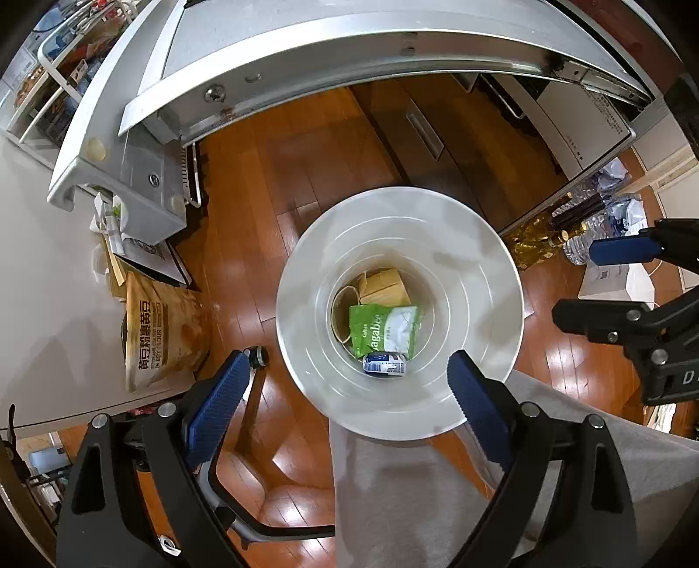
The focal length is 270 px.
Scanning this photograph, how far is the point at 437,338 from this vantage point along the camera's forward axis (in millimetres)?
428

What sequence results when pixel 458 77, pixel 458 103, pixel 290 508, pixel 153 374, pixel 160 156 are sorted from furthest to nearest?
1. pixel 290 508
2. pixel 153 374
3. pixel 458 103
4. pixel 458 77
5. pixel 160 156

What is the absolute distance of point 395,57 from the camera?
6.9 cm

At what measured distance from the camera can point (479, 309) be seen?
33.9 cm

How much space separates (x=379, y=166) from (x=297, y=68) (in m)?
0.835

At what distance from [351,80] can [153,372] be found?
67.9 cm

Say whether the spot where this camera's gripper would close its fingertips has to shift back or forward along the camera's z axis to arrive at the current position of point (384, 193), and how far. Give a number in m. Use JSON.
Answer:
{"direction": "forward", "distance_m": 0.154}

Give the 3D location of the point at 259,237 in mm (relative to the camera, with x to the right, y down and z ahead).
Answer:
(-270, -148, 794)

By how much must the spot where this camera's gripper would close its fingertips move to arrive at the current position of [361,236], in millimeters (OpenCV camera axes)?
(20, -98, 217)

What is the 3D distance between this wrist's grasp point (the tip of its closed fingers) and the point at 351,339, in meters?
0.308

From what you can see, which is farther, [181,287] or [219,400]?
[181,287]

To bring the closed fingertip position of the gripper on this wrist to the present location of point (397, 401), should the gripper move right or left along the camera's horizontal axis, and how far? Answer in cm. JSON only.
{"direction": "right", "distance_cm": 6.4}

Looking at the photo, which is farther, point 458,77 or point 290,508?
point 290,508

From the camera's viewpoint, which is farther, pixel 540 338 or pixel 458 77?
pixel 540 338

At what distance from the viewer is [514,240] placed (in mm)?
678

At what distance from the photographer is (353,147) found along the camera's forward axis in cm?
84.3

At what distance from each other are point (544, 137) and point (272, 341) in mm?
777

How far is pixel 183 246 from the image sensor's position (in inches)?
31.18

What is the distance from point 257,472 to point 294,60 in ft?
3.181

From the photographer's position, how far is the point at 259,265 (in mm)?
781

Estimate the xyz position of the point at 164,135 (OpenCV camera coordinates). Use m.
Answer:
(-0.066, -0.054, 0.069)

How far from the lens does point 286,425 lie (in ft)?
2.322

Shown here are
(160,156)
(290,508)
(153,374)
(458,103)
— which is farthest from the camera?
(290,508)

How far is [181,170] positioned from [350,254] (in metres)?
0.293

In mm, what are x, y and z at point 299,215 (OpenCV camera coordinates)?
(-147, -216, 805)

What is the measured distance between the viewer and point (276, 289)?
76.9 centimetres

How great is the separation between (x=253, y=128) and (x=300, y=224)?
47.9cm
